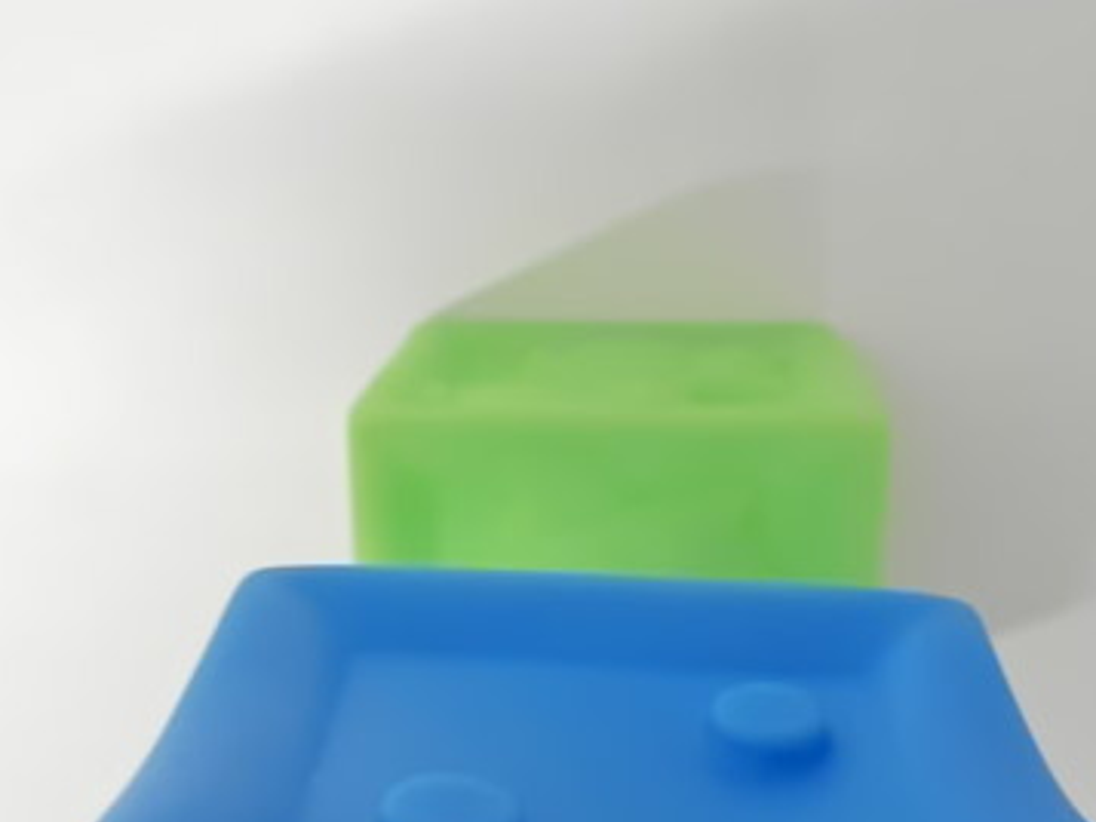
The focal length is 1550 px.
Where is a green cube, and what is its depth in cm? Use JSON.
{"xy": [587, 446], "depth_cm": 15.0}
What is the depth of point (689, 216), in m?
0.20
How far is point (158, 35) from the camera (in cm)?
19.0
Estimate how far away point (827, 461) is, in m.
0.15
